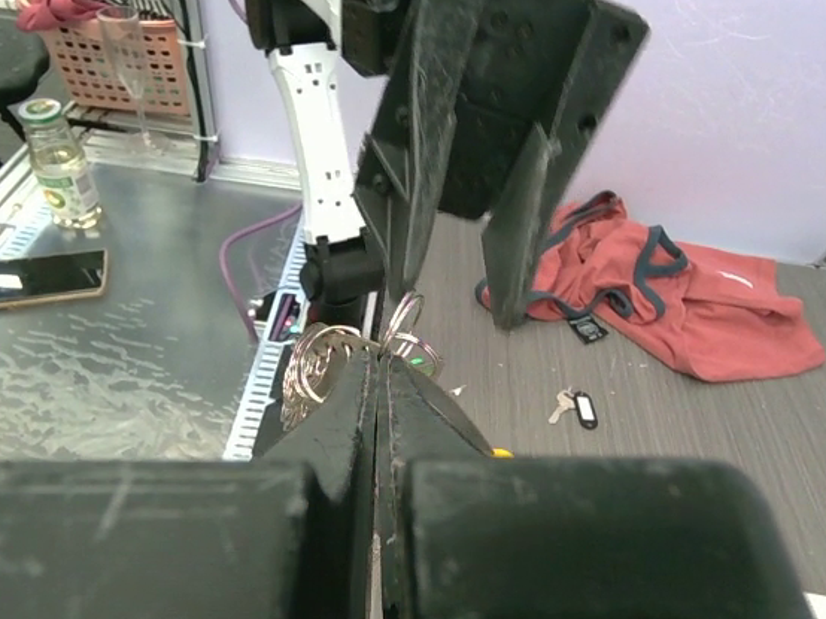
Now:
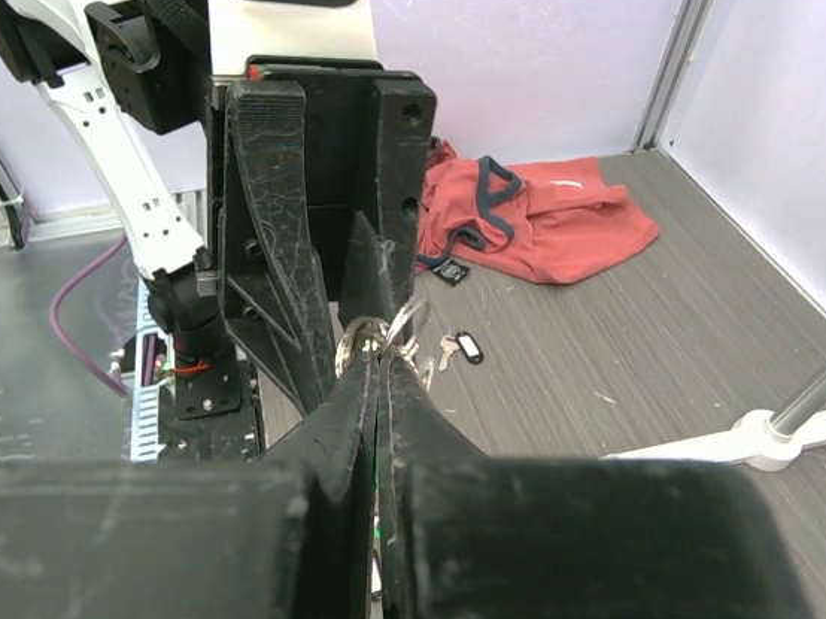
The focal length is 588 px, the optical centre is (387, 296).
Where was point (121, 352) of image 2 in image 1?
[260, 302]
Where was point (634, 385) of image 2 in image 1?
hidden
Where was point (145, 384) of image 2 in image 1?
[272, 338]
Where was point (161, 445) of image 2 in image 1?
[271, 399]
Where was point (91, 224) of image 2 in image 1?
[266, 178]
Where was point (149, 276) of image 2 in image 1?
[312, 241]
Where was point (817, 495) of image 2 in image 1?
out of view
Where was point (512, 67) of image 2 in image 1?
[715, 145]
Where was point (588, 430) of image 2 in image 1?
hidden
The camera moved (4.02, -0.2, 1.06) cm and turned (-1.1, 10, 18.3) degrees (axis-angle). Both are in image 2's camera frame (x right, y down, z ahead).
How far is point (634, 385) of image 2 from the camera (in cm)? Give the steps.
Match in image 1: hidden, so can't triangulate
Depth ≈ 65.9 cm
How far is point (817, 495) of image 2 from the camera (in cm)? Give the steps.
Match in image 1: out of view, so can't triangulate
Depth ≈ 57.0 cm
